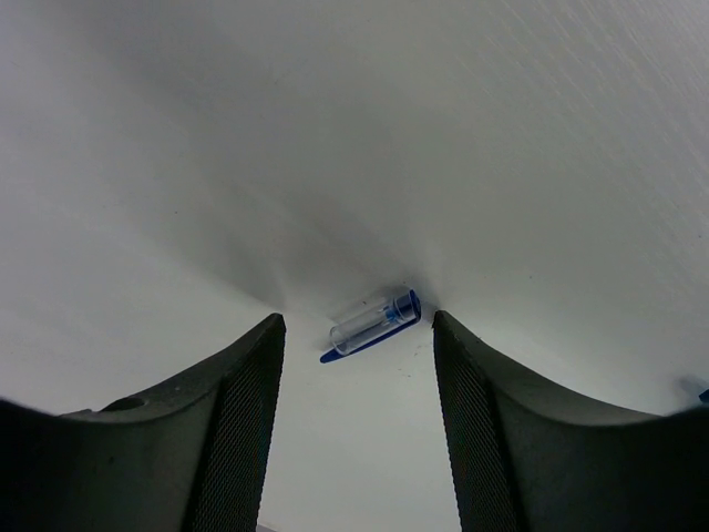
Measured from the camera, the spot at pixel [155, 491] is 61 mm away.
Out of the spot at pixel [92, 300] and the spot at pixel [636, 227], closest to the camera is the spot at pixel [636, 227].
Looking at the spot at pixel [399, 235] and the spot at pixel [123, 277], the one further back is the spot at pixel [123, 277].
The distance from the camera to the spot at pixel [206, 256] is 147 mm.
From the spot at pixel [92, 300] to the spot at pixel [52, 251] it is 25 mm.
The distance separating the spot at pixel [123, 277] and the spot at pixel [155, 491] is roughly 117 mm.
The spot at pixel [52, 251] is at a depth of 155 mm.
